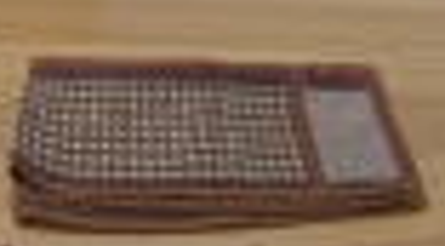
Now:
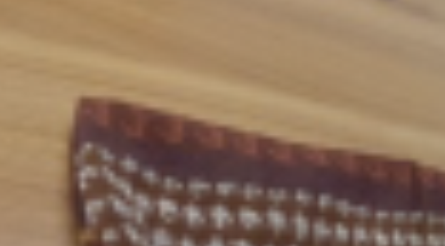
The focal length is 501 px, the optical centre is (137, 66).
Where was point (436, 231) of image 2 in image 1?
[225, 91]
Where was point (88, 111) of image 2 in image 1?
[24, 66]
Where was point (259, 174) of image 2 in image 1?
[113, 75]
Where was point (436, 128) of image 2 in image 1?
[243, 46]
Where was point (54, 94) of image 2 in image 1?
[11, 65]
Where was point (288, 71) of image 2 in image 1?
[138, 33]
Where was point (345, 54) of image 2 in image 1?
[181, 18]
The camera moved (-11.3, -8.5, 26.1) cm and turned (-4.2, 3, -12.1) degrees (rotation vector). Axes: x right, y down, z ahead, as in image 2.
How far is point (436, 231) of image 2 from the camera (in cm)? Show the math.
Same point in image 1: (225, 91)
Lens distortion: too large to triangulate
Estimated depth ≈ 22.7 cm
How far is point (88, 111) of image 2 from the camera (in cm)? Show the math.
Same point in image 1: (24, 66)
Lens distortion: small
Without the rotation = (24, 66) rotated by (4.2, -3, 12.1) degrees = (2, 2)
Shift in y = 2 - 111 = -109 px
Pixels from centre = 2 - 66 = -64 px
Depth = (focal length * move down - pixels from centre * move ahead) / shift = (501 * (-8.5) - (-64) * 26.1) / (-109) = (-4258.5 - (-1670.4)) / (-109) = -2588.1 / (-109) = 23.7 cm
